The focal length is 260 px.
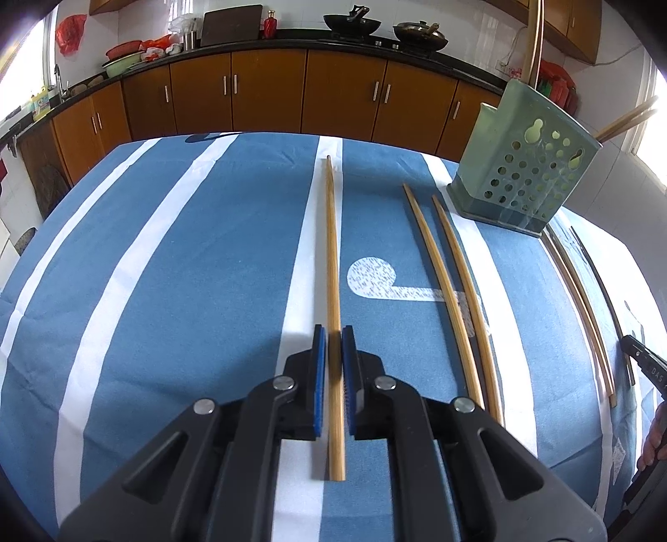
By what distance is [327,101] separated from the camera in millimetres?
1083

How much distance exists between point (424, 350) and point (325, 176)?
17.6 centimetres

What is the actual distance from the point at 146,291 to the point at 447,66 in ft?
4.811

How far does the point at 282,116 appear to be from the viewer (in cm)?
114.3

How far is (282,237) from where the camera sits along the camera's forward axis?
0.571ft

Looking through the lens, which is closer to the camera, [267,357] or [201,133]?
[267,357]

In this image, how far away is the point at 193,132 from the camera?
116.8 cm

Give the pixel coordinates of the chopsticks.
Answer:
[584, 308]

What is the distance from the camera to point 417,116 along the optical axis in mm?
1113

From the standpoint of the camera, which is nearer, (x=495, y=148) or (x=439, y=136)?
(x=495, y=148)

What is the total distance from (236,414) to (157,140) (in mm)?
386

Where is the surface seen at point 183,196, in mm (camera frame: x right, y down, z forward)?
(-133, -68, 193)

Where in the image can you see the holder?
[530,166]

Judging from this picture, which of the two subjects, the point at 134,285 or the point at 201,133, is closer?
the point at 134,285

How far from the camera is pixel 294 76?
967 mm

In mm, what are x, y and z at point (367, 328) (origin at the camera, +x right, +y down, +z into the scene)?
(19, 31, 138)

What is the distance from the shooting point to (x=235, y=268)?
15.2 centimetres

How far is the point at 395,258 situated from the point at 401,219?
0.047m

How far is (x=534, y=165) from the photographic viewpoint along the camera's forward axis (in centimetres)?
16.4
